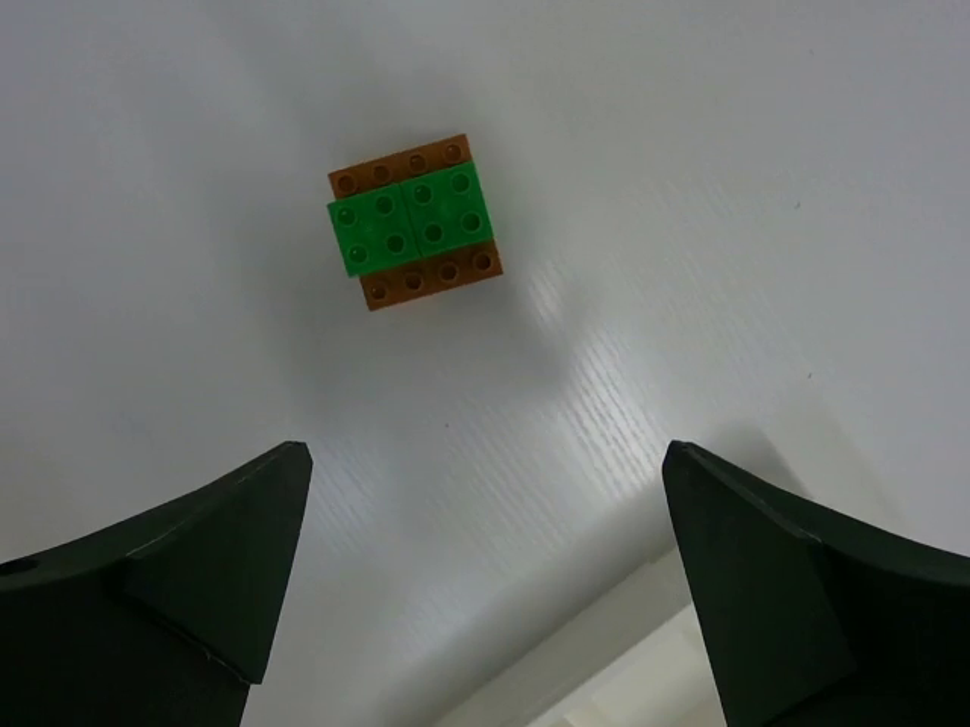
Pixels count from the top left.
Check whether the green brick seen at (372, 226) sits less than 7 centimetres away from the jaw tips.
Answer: No
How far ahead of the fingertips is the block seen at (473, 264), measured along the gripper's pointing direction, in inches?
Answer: 4.9 inches
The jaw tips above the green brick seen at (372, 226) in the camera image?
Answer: No
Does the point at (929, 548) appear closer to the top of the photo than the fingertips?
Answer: No
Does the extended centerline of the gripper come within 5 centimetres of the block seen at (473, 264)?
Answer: Yes
